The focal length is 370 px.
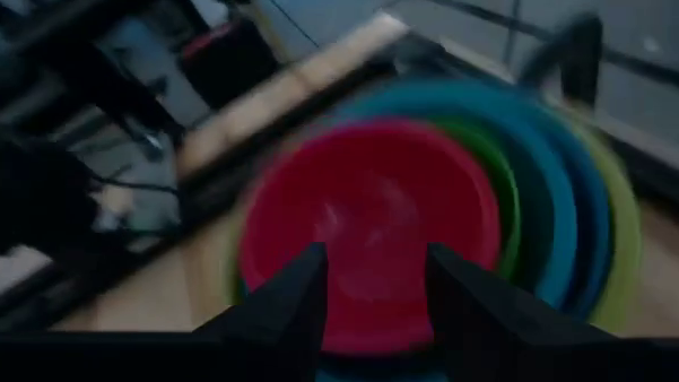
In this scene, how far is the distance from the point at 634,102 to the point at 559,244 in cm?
159.2

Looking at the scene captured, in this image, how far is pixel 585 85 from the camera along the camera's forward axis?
0.310 meters

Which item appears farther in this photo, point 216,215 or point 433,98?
point 216,215

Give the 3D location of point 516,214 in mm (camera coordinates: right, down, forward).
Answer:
(75, 10, 155)

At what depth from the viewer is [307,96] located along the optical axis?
40.5 centimetres

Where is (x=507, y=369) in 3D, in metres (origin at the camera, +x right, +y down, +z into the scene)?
(0.028, 0.030, 0.061)

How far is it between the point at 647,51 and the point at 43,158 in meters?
1.951

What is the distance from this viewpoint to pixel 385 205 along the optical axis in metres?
0.198

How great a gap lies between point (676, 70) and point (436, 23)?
1225 mm

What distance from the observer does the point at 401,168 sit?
195 millimetres

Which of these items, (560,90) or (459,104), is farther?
(560,90)

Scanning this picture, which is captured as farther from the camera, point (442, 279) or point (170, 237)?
point (170, 237)

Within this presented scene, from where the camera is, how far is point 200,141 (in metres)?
0.460

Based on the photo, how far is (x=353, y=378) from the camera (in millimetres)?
145

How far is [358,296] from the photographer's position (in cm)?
17.2

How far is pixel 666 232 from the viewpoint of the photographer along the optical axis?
0.200 m

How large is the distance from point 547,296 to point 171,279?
305 mm

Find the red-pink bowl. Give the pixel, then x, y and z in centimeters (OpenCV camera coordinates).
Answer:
(370,198), at (1.7, 0.4, 20.3)
